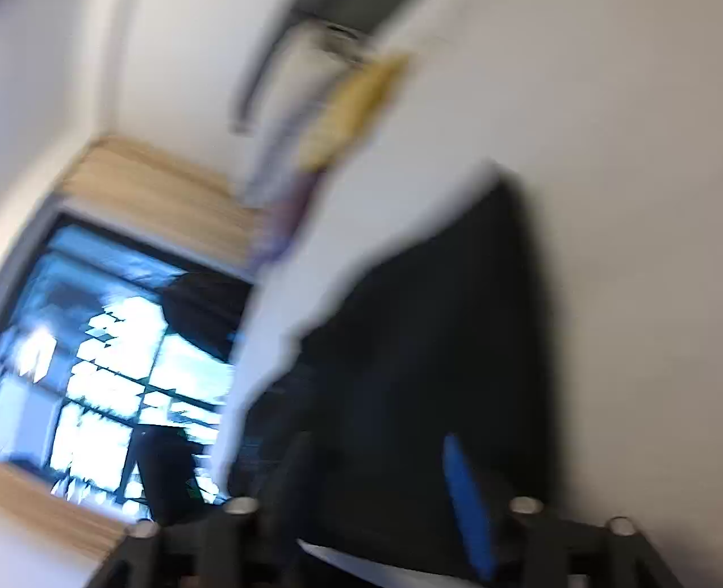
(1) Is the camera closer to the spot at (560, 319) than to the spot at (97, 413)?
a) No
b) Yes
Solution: b
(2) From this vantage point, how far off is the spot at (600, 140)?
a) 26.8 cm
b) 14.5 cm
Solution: b
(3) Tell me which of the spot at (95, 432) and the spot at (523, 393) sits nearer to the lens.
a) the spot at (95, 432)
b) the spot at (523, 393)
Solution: b
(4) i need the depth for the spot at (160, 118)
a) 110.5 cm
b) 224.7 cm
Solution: b
